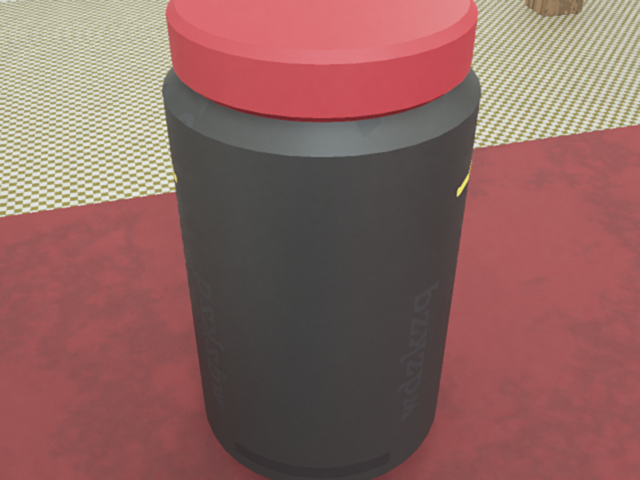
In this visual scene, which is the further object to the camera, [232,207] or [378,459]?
[378,459]

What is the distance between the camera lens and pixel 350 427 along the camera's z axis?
193 millimetres

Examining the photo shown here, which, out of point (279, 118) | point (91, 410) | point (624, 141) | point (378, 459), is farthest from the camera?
point (624, 141)

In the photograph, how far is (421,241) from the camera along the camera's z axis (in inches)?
6.51

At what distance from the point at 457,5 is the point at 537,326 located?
150 mm

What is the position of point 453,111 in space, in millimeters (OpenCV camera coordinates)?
(28, -27, 155)

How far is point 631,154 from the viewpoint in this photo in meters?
0.375

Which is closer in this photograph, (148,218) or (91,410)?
(91,410)

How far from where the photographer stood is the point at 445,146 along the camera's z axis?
0.507 ft

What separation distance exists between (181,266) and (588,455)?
0.551 ft

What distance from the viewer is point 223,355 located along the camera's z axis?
7.49 inches

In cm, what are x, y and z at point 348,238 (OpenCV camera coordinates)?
(0.6, 0.0, 15.6)

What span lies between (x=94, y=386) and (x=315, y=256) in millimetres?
125

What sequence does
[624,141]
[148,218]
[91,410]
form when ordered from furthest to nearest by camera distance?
[624,141], [148,218], [91,410]

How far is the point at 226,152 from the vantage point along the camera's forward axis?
0.149 metres

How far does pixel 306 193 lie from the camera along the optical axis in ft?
0.489

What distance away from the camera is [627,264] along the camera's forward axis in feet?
0.987

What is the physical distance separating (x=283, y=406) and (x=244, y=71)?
3.55 inches

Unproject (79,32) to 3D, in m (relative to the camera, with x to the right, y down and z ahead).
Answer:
(-0.976, -0.842, 2.959)

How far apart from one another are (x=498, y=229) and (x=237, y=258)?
7.24 inches

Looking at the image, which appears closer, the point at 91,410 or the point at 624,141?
the point at 91,410

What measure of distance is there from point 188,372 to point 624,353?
0.154m

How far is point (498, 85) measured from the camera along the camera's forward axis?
2550mm
